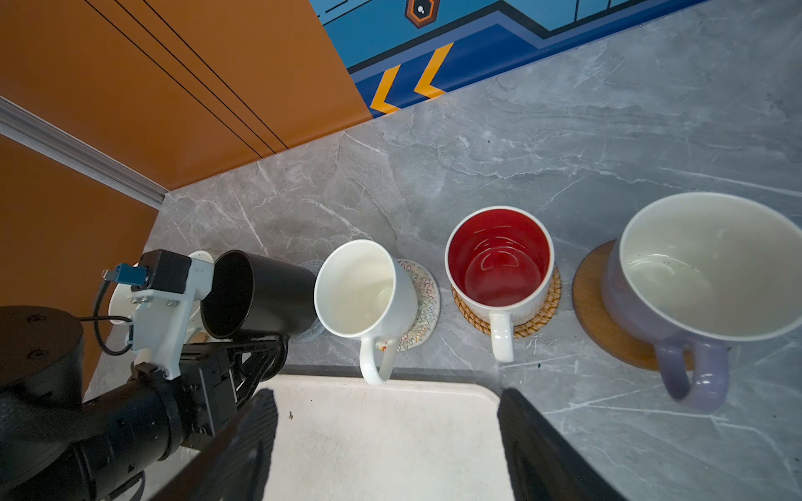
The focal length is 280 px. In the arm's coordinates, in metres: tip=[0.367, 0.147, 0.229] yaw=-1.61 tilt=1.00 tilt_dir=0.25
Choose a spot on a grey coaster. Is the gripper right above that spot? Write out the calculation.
Grey coaster: at (313, 332)
Spot straight below the gripper: (479, 397)
Error right in the image ≈ -0.201 m
Error up in the image ≈ 0.072 m
Image right, in the arm's axes = (cos(yaw), sin(yaw)) = (cos(-1.61), sin(-1.61)) = (-0.039, -0.999)
Image up, in the arm's axes = (-sin(yaw), cos(yaw)) = (0.999, -0.039)
Move = error right · image right + error up · image up = -0.201 · (-0.039, -0.999) + 0.072 · (0.999, -0.039) = (0.080, 0.198) m
Target = tip + move = (0.367, 0.147) + (0.080, 0.198) = (0.447, 0.345) m
Distance to move = √(0.080² + 0.198²) = 0.214 m
Lined up (within 0.02 m)? 0.214 ≥ 0.02, so no
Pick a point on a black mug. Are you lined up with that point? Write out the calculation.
Black mug: at (260, 299)
Spot straight below the gripper: (479, 397)
Error right in the image ≈ -0.180 m
Error up in the image ≈ 0.081 m
Image right, in the arm's axes = (cos(yaw), sin(yaw)) = (cos(-1.61), sin(-1.61)) = (-0.039, -0.999)
Image up, in the arm's axes = (-sin(yaw), cos(yaw)) = (0.999, -0.039)
Move = error right · image right + error up · image up = -0.180 · (-0.039, -0.999) + 0.081 · (0.999, -0.039) = (0.088, 0.177) m
Target = tip + move = (0.367, 0.147) + (0.088, 0.177) = (0.455, 0.324) m
Distance to move = √(0.088² + 0.177²) = 0.198 m
Lined up (within 0.02 m)? 0.198 ≥ 0.02, so no
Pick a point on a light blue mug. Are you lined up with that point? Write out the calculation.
Light blue mug: at (703, 280)
Spot straight below the gripper: (479, 397)
Error right in the image ≈ 0.186 m
Error up in the image ≈ 0.076 m
Image right, in the arm's axes = (cos(yaw), sin(yaw)) = (cos(-1.61), sin(-1.61)) = (-0.039, -0.999)
Image up, in the arm's axes = (-sin(yaw), cos(yaw)) = (0.999, -0.039)
Move = error right · image right + error up · image up = 0.186 · (-0.039, -0.999) + 0.076 · (0.999, -0.039) = (0.069, -0.189) m
Target = tip + move = (0.367, 0.147) + (0.069, -0.189) = (0.436, -0.042) m
Distance to move = √(0.069² + (-0.189)²) = 0.201 m
Lined up (within 0.02 m)? 0.201 ≥ 0.02, so no
